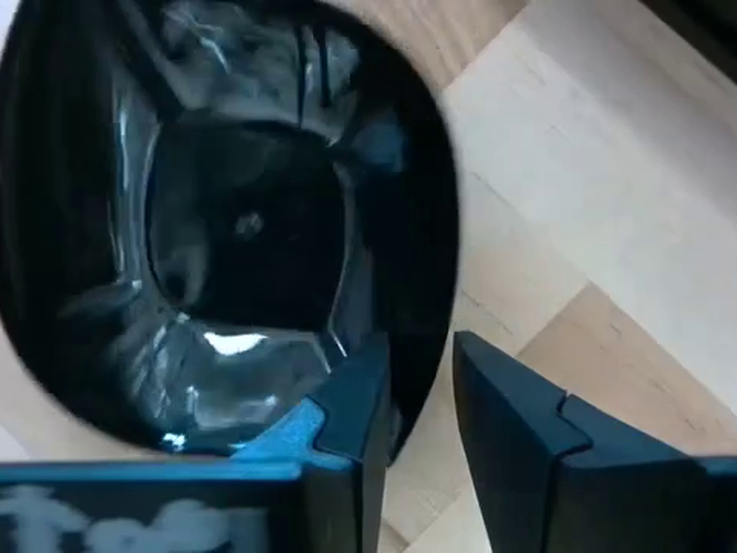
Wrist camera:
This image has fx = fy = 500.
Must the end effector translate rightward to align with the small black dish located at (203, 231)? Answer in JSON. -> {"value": false}
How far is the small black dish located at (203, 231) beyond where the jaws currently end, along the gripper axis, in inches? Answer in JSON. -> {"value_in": 0.8}
